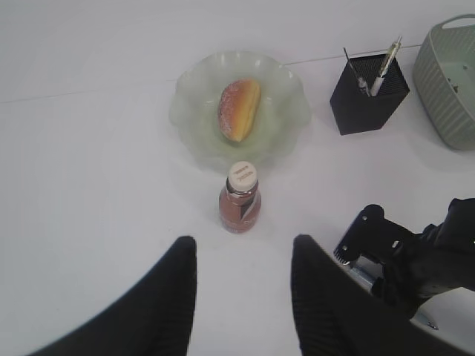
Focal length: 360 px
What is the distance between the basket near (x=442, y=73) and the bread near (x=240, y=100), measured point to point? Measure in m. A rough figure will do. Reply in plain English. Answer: Estimated: 0.31 m.
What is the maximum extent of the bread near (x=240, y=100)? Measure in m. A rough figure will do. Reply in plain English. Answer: Approximately 0.11 m.
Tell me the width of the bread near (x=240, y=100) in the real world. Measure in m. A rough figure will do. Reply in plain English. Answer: Just about 0.06 m.
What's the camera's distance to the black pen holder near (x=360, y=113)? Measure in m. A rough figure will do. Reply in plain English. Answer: It's roughly 0.55 m from the lens.
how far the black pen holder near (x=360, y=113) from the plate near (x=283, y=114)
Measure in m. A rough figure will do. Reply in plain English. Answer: Close to 0.12 m.
